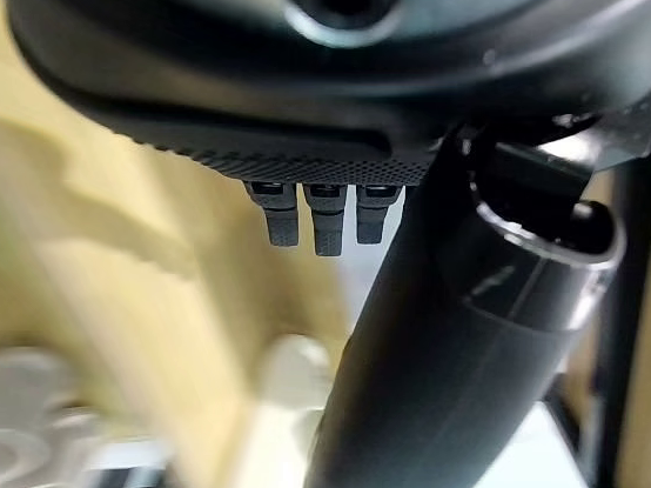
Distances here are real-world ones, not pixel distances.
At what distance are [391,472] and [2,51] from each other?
0.825ft

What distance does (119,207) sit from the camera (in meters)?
0.227

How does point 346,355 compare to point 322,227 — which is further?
point 322,227

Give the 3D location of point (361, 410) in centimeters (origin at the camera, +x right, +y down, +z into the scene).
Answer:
(0.8, 3.6, 7.7)

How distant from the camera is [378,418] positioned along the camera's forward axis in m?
0.074

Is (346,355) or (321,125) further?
(346,355)

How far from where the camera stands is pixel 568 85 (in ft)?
0.155

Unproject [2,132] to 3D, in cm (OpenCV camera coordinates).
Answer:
(-15.7, -5.4, 19.0)

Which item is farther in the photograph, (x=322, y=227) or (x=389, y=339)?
(x=322, y=227)

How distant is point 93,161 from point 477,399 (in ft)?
0.778

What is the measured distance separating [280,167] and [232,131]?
0.058 ft

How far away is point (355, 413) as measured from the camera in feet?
0.258

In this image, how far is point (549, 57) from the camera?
0.044 meters

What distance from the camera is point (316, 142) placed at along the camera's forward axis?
0.064 meters

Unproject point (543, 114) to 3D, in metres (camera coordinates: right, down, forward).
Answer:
(0.034, -0.020, 0.052)

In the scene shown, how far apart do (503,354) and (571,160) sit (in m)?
0.033

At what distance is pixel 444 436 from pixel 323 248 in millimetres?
129

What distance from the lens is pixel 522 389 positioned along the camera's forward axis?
0.061 meters

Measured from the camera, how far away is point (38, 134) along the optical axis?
0.201 meters

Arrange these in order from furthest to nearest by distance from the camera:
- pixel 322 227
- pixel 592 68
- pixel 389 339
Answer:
pixel 322 227, pixel 389 339, pixel 592 68

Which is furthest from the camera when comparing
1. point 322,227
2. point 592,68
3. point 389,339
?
point 322,227

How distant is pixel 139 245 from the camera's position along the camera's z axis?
0.769 feet
